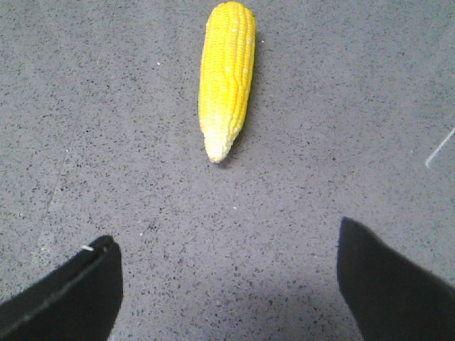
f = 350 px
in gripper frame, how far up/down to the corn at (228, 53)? Up 5.1 centimeters.
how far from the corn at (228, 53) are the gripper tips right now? Roughly 24.5 centimeters.
